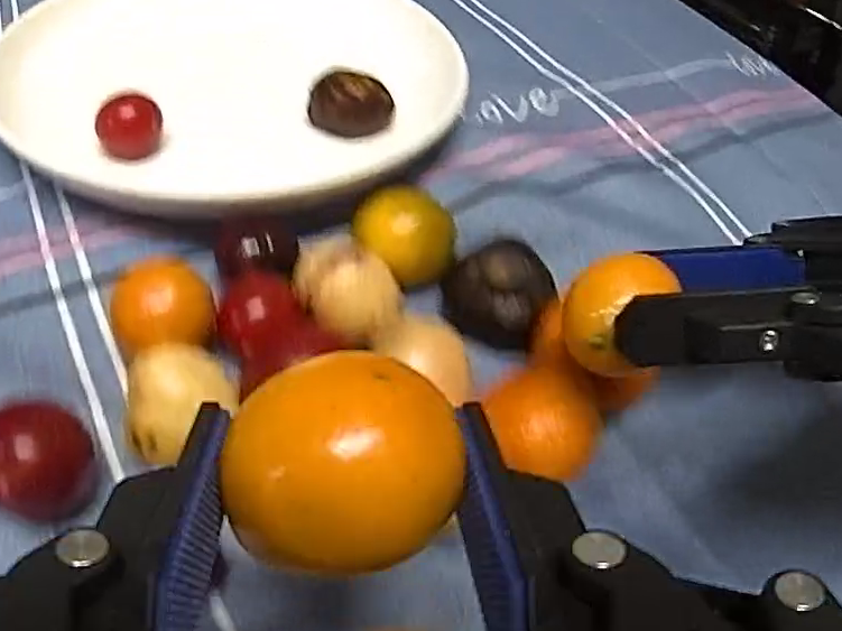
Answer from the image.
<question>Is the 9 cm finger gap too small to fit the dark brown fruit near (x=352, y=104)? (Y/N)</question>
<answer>N</answer>
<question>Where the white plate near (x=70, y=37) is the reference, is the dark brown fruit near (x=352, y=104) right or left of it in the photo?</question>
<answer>right</answer>
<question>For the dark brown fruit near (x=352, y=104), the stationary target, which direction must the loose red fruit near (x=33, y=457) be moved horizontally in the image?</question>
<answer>right</answer>
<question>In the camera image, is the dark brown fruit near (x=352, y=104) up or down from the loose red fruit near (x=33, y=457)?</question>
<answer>up</answer>
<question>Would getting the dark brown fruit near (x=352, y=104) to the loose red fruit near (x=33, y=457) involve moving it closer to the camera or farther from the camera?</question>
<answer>closer</answer>
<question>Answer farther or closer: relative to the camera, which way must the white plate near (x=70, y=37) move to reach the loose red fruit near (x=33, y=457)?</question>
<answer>closer</answer>
